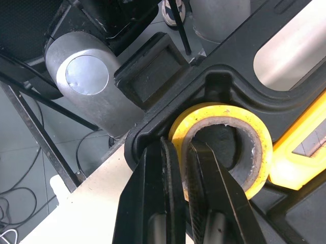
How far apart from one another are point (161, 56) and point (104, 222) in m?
0.115

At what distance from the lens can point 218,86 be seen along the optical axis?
10.4 cm

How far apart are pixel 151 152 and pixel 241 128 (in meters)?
0.043

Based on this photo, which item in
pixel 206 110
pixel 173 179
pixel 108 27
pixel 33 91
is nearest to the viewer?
pixel 173 179

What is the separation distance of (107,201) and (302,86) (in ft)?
0.447

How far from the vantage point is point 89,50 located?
250 millimetres

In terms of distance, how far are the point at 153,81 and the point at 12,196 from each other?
3.355ft

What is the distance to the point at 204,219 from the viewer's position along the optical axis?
0.200ft

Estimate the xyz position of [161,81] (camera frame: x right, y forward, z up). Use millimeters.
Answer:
(0, 98, 19)

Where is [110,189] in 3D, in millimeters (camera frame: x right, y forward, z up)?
(-36, 137, -47)

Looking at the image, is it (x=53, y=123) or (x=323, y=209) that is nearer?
(x=323, y=209)

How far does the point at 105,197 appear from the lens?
13.7 centimetres

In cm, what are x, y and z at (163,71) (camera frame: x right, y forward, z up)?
(0.0, 9.7, 2.4)

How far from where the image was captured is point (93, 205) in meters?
0.138

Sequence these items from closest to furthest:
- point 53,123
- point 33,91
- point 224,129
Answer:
point 224,129, point 33,91, point 53,123

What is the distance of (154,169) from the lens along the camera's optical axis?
0.230 ft

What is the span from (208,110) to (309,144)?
0.062 meters

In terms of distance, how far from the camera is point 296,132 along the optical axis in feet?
0.333

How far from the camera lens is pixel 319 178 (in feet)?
0.329

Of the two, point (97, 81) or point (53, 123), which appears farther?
point (53, 123)

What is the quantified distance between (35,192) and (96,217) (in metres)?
0.869

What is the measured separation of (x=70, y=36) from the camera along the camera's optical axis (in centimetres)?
25.1
